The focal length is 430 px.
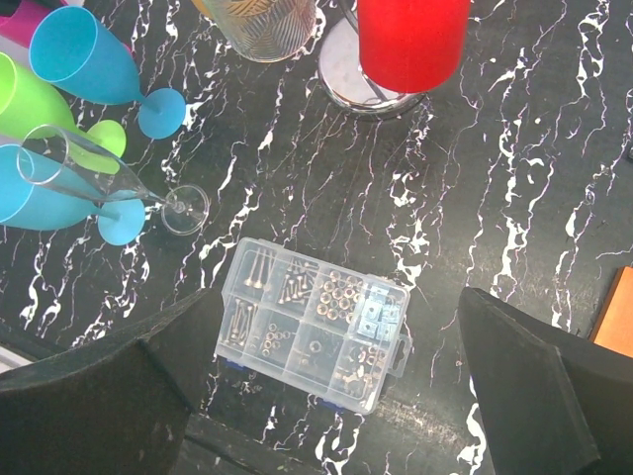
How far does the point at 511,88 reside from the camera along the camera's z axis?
0.476 m

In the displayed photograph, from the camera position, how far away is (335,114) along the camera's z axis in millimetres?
535

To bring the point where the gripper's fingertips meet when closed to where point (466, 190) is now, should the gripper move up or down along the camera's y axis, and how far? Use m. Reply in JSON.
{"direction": "up", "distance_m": 0.073}

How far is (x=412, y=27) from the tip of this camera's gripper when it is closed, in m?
0.204

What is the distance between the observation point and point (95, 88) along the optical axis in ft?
1.550

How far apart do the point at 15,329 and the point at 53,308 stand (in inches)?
2.82

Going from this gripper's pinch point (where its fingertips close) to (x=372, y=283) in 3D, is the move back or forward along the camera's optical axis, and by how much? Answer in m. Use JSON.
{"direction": "forward", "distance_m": 0.299}

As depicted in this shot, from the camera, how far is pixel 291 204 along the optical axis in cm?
53.2

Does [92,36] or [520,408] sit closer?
[520,408]

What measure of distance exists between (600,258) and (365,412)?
287 millimetres

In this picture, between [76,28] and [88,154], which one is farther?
[76,28]

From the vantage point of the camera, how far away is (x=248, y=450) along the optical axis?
50.1cm

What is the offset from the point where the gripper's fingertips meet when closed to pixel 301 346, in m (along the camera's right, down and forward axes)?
(-0.024, 0.097, 0.312)

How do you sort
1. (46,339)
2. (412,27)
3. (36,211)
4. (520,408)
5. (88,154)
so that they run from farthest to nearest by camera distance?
(46,339), (36,211), (88,154), (412,27), (520,408)

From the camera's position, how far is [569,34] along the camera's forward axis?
0.467 meters

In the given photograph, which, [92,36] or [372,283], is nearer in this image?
[372,283]

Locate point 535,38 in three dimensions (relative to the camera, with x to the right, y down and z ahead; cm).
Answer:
(25.3, -23.0, 47.8)

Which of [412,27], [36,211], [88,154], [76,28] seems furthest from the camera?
[76,28]

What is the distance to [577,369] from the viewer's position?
0.073 metres

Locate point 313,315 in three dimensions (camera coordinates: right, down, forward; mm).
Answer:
(-3, 84, 465)

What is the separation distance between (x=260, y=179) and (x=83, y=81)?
0.213 m

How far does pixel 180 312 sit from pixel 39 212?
41.5 cm

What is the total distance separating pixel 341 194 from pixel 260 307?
16.2cm

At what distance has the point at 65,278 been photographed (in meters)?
0.614

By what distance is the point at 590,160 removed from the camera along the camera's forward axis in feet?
1.438

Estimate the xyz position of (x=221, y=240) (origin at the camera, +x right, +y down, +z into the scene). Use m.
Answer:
(-0.120, 0.005, 0.552)

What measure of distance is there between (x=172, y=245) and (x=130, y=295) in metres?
0.087
